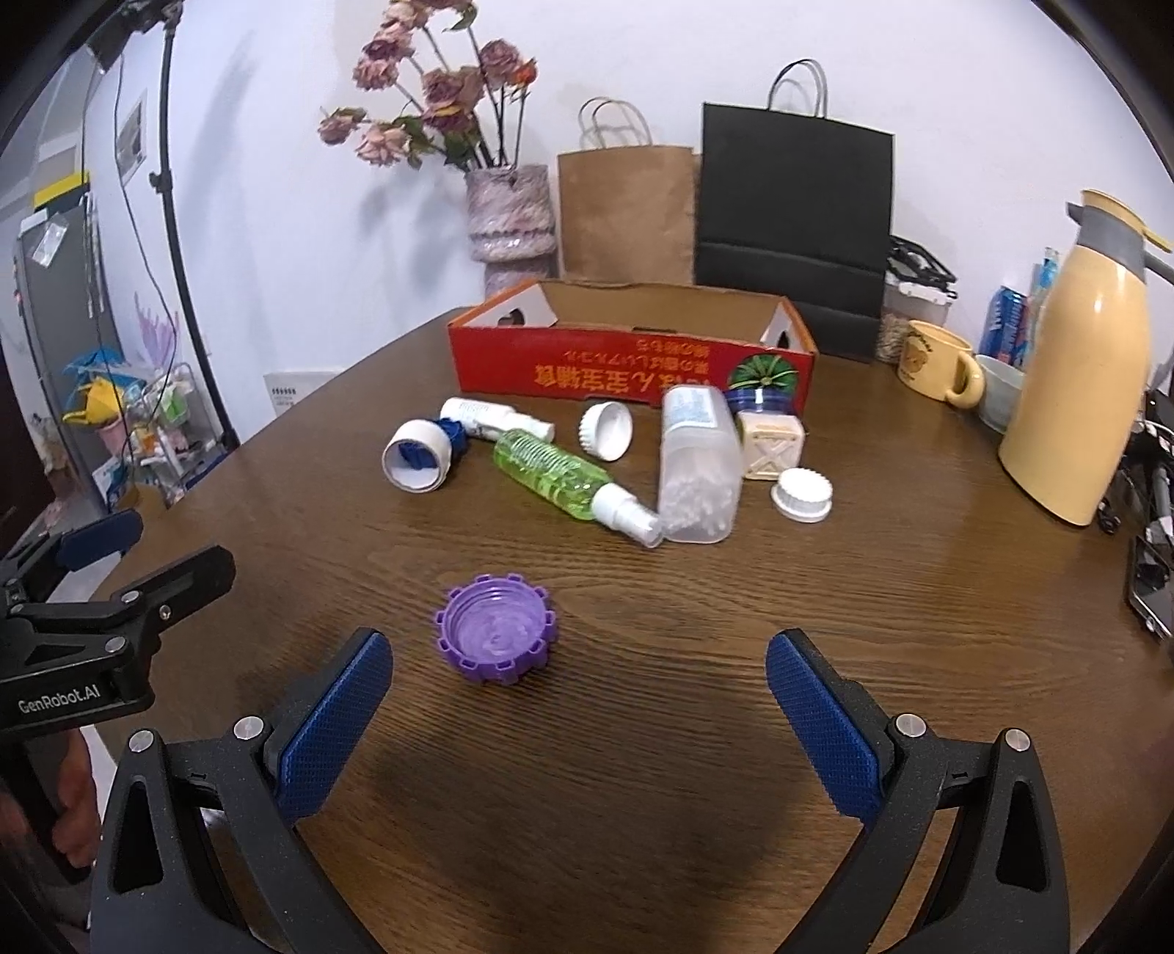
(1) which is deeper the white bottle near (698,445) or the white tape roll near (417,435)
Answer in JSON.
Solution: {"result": "white tape roll"}
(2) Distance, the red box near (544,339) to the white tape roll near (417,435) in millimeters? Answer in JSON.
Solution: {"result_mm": 148}
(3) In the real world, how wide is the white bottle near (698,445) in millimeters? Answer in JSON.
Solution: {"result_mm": 42}
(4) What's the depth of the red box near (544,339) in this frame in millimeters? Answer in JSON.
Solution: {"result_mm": 367}
